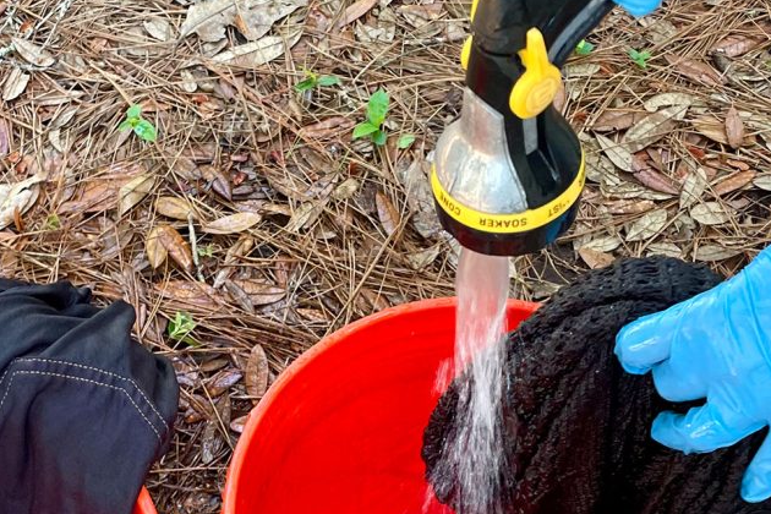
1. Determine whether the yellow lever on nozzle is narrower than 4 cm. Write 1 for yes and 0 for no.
1
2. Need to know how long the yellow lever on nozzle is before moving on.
4.0 cm
